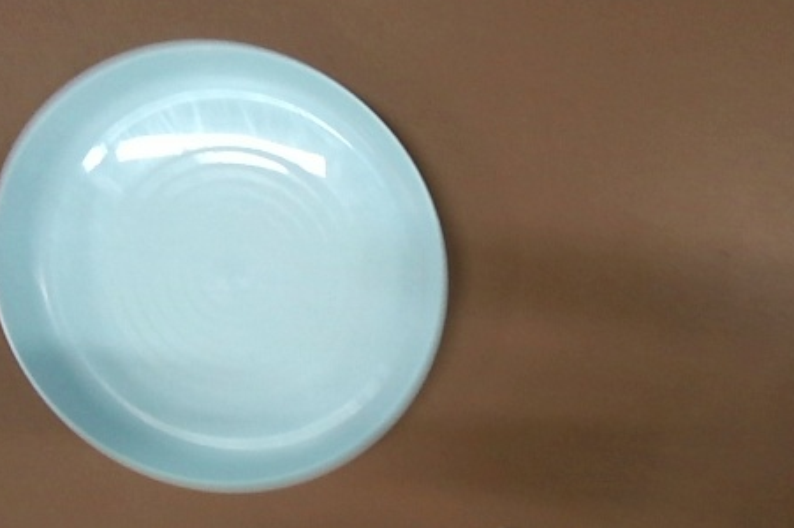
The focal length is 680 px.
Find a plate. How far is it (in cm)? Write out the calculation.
Pixel: (215, 249)
Edges: (217, 41), (217, 488)
Size in pixels = 488 - 41 = 447 px
True size ~ 18.7 cm
Depth = focal length * true size / size in pixels = 680 * 18.7 / 447 = 28.4 cm
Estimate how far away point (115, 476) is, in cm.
31.4
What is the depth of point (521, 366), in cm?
32.0
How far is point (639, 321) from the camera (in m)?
0.320
